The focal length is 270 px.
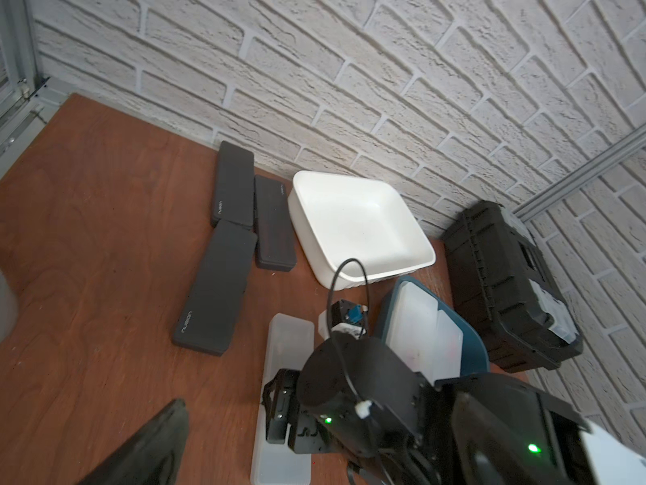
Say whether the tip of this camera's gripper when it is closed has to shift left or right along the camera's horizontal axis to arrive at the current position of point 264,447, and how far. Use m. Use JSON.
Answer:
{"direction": "left", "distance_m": 0.071}

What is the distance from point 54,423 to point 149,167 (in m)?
0.345

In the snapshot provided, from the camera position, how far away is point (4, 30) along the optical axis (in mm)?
401

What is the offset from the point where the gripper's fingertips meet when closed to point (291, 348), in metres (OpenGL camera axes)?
(-0.046, -0.093, -0.303)

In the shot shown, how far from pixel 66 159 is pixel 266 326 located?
366 mm

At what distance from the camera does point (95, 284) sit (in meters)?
0.335

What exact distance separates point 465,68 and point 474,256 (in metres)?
0.416

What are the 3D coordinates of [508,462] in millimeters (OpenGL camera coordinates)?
(46, -51, -65)

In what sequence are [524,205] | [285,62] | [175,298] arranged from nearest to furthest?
1. [175,298]
2. [285,62]
3. [524,205]

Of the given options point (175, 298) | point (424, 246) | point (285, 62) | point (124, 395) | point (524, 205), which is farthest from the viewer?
point (524, 205)

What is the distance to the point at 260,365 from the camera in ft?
1.261

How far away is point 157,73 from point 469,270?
0.802m

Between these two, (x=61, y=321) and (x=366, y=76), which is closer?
(x=61, y=321)

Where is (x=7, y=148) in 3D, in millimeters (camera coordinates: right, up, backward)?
(-438, 122, -380)

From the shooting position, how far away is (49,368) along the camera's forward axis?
279 millimetres

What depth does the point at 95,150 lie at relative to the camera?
1.395 feet

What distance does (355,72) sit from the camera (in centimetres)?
53.1

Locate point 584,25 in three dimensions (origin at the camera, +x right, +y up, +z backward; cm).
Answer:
(47.4, 36.8, -50.2)

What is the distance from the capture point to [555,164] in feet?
2.403

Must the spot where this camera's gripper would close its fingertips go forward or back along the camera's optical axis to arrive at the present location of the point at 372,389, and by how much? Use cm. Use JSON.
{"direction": "forward", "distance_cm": 7.4}

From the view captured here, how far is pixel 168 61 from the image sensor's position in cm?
48.5

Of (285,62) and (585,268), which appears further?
(585,268)

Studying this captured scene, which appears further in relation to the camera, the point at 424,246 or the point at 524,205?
the point at 524,205

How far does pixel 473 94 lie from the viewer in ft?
1.923

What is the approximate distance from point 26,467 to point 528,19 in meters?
0.882

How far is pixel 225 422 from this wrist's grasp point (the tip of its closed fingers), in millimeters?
306

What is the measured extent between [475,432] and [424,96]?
2.061 feet
